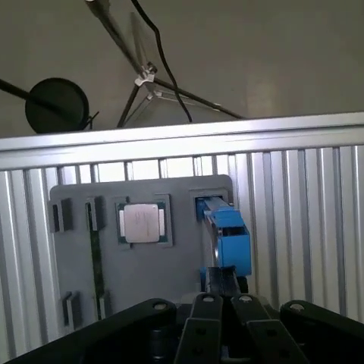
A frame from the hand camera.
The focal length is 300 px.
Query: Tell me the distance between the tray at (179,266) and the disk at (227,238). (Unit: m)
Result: 0.165 m
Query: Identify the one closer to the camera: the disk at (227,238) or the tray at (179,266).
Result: The disk
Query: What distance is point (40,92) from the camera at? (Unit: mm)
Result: 1109 mm
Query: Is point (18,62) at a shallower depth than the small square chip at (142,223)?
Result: No
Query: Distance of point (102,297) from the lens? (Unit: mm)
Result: 330 mm
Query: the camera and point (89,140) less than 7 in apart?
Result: No
